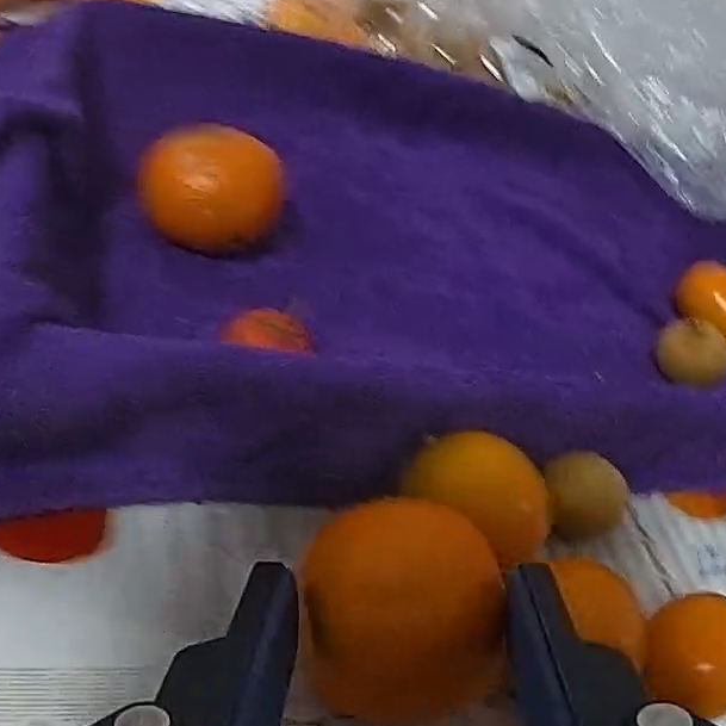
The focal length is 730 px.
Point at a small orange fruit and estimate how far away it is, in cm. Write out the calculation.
Position in the image: (473, 472)
Opposite edges: (424, 444), (547, 535)
Size in pixels = √((547 - 424)² + (535 - 444)²) = 153 px
True size ≈ 3.4 cm
Distance from the camera = focal length · true size / size in pixels = 730 · 3.4 / 153 = 16.2 cm
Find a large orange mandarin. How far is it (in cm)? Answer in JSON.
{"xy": [209, 181], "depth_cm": 19.2}
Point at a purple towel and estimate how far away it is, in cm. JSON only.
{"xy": [481, 262], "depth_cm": 26.8}
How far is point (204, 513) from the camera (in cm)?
15.4
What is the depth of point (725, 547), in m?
0.217
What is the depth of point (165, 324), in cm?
18.4
